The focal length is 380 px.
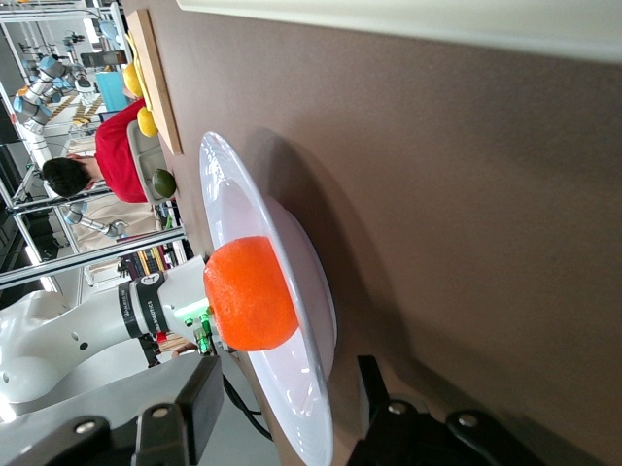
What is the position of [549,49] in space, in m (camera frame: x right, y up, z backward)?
(0.041, 0.032, -0.064)

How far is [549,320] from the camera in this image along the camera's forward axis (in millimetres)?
89

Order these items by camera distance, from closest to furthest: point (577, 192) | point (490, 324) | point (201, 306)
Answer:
point (577, 192) → point (490, 324) → point (201, 306)

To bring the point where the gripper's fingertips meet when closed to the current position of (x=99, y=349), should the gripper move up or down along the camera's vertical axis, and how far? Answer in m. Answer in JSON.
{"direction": "down", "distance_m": 0.159}

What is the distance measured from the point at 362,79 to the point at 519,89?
0.061 meters

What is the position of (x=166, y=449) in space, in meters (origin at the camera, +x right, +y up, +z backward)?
(-0.035, -0.051, -0.089)

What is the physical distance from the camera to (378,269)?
0.156 m

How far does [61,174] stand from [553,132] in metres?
2.100

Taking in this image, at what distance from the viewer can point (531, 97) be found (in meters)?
0.078

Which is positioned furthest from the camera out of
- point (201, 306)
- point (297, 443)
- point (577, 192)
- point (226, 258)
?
point (201, 306)

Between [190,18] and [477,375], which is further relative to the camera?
[190,18]

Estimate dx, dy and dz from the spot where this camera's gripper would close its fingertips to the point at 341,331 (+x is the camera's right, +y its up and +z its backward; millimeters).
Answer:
(27, 5, -48)

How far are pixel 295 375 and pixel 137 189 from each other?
1896mm

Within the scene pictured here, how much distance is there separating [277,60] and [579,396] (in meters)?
0.182

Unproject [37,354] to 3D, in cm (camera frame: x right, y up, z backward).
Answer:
(-47.1, -20.5, -63.5)

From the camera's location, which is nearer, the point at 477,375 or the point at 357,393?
the point at 477,375

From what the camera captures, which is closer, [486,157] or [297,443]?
[486,157]

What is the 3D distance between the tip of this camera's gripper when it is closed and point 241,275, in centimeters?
6.4

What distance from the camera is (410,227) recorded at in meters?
0.128

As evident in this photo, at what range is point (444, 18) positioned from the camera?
0.275 ft

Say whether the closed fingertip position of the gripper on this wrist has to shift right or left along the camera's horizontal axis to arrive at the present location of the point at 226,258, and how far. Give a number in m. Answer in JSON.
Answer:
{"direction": "left", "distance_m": 0.039}

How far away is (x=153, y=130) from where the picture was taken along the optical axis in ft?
3.429

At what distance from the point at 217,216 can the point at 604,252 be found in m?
0.262

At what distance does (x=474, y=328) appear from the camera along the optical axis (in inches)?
4.46

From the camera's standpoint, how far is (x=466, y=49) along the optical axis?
8.8 centimetres

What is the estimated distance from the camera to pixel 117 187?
1893mm
